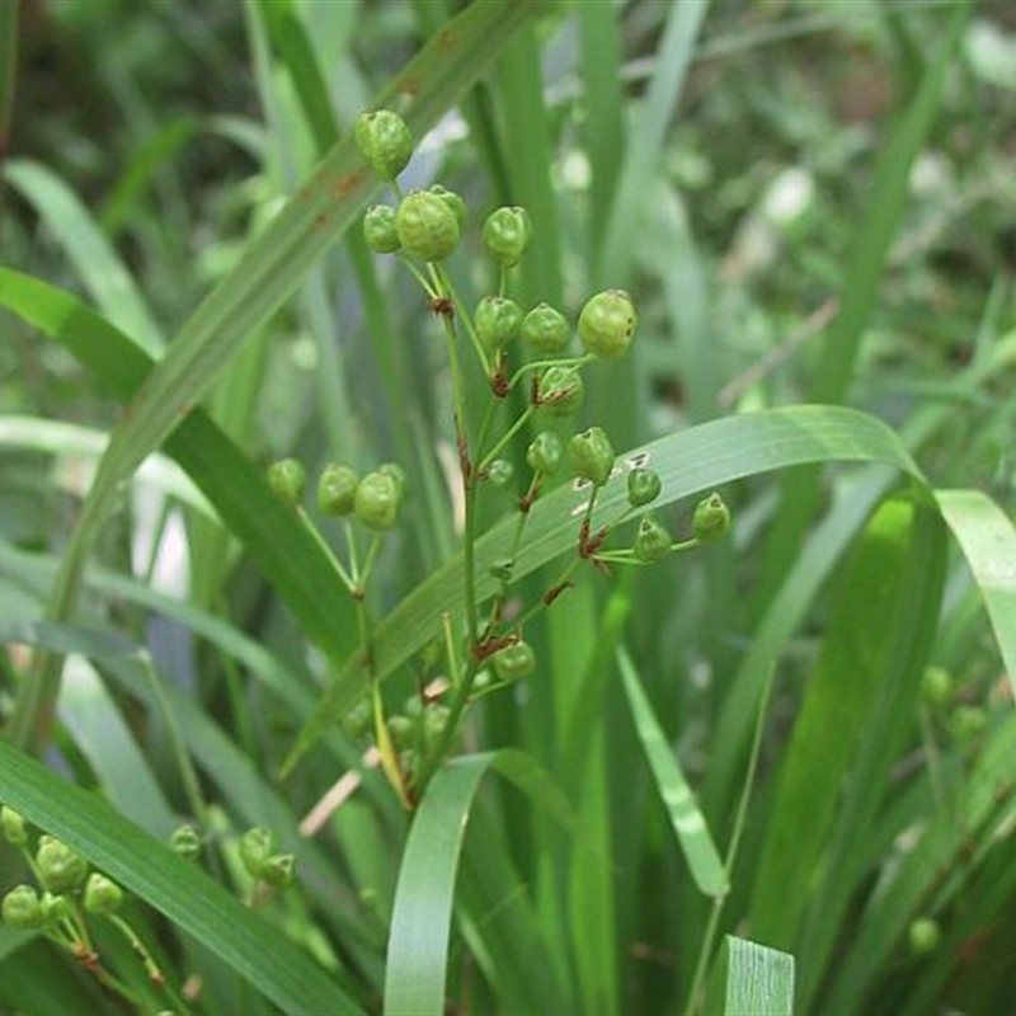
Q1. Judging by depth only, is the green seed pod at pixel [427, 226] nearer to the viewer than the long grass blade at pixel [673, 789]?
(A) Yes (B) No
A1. A

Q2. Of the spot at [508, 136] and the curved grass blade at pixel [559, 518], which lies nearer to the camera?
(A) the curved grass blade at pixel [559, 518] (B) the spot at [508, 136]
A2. A

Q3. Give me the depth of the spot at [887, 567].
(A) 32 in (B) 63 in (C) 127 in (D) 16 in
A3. D

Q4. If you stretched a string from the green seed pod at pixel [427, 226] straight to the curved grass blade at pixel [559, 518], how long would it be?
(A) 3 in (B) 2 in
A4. B

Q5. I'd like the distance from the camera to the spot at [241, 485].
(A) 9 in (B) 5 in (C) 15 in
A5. C

